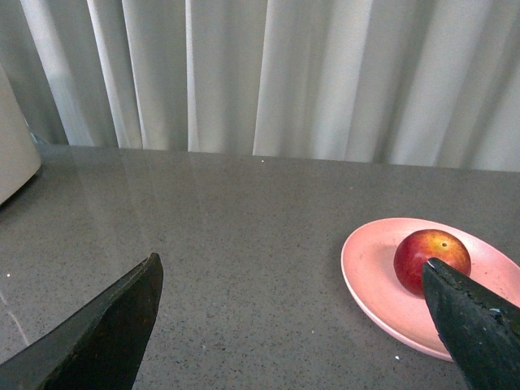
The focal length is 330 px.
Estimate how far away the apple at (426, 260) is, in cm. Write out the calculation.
Actual size ≈ 7.8 cm
Edges: (397, 274), (462, 244)
Apparent size = √((462 − 397)² + (274 − 244)²) = 72 px
Distance from the camera = focal length × actual size / apparent size = 330 × 7.8 / 72 = 35.8 cm
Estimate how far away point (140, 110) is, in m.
0.696
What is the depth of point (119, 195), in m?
0.591
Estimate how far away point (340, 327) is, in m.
0.356
